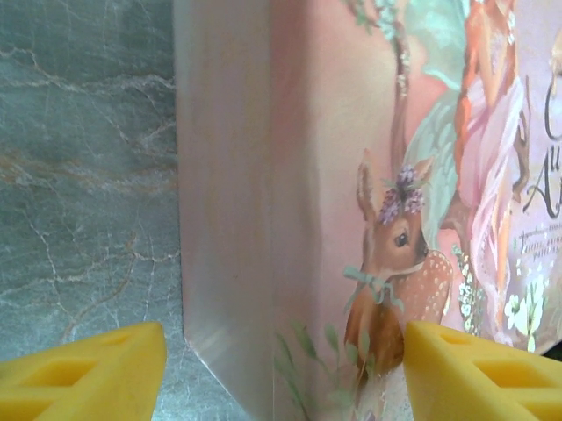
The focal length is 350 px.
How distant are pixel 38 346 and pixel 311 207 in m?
0.110

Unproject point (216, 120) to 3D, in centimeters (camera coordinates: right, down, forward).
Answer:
(-1.8, -2.8, 10.6)

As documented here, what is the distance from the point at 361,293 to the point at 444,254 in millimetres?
36

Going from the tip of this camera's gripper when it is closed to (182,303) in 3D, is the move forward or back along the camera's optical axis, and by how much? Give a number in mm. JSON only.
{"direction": "forward", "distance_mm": 51}

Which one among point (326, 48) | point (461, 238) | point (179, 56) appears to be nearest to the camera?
point (326, 48)

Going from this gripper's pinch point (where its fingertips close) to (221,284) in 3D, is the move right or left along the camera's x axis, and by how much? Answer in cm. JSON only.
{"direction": "left", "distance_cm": 1.8}

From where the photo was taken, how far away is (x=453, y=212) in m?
0.101

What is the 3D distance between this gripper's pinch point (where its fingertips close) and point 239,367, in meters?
0.018

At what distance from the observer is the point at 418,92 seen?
86mm

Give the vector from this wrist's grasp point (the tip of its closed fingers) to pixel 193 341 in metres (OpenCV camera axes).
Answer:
(-0.034, 0.017, 0.043)

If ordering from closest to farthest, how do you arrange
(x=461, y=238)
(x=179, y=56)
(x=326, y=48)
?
(x=326, y=48), (x=461, y=238), (x=179, y=56)

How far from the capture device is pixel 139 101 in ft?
0.418

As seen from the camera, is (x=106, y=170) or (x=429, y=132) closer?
(x=429, y=132)

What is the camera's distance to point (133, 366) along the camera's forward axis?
0.077 m

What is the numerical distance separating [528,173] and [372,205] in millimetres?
91

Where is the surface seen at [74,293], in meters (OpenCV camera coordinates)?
(-0.072, 0.029, 0.122)

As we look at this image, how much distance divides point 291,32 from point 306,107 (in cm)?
1.7

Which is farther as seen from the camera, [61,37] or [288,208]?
[61,37]

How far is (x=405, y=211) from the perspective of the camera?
8.7cm

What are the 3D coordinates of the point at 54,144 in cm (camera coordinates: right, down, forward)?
(-7.4, -2.2, 11.4)

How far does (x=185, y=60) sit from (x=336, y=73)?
75 millimetres

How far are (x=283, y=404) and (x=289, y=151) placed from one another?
0.060 m

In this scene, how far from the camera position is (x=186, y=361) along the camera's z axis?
0.488 feet

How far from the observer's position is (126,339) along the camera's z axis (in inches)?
3.11

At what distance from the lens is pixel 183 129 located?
130 millimetres

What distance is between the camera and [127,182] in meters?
0.128

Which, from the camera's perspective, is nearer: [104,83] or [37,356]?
[37,356]
